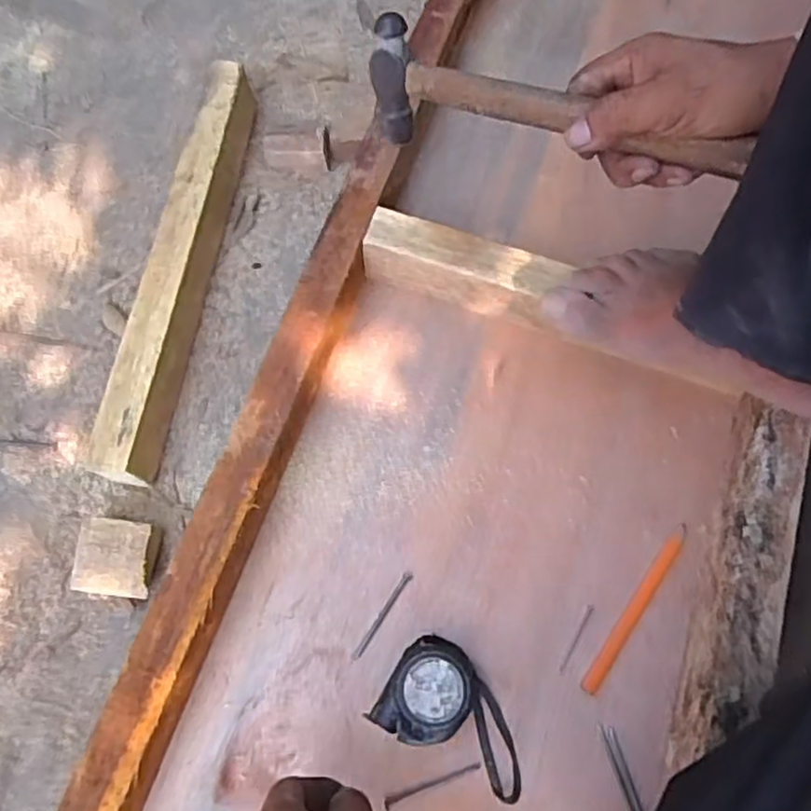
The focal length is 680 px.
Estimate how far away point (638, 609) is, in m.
0.514
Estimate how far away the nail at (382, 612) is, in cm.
51.5
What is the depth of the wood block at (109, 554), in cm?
56.3
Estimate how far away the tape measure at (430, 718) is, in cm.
47.3
